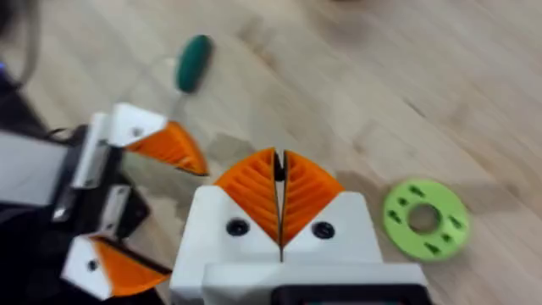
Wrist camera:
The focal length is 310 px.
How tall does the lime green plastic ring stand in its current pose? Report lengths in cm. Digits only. 1.9
